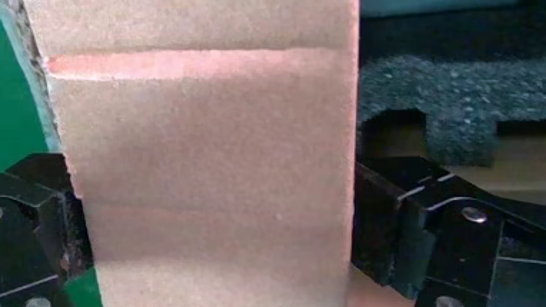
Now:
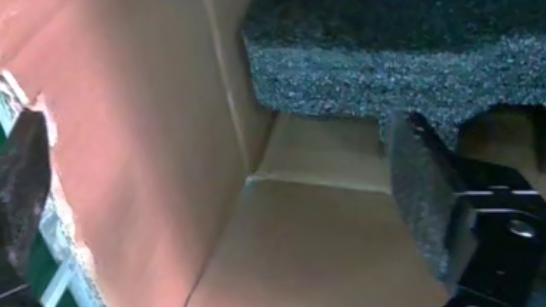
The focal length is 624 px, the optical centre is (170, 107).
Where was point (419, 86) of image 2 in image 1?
hidden
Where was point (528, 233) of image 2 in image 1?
on the gripper
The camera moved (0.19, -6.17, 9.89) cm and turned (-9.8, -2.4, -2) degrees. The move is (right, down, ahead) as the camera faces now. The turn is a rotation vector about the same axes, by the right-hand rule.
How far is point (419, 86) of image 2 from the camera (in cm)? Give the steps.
In image 1: hidden, so can't triangulate
Depth by eye ≈ 30.5 cm
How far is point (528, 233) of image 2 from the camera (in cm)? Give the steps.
In image 1: it moves with the camera, so can't triangulate
Depth by eye ≈ 11.1 cm
